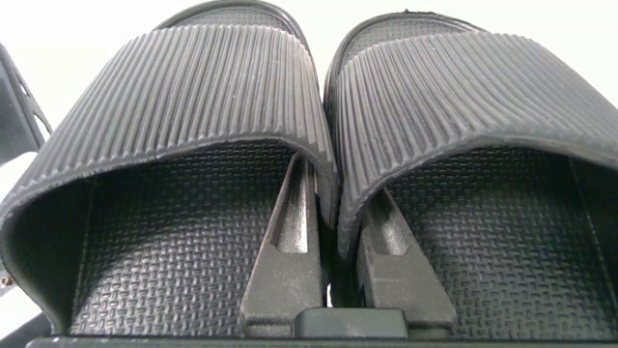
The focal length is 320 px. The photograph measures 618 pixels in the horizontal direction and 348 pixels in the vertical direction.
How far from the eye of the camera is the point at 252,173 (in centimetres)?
11.1

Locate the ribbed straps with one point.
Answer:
(193, 106)

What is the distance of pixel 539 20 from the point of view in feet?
0.917
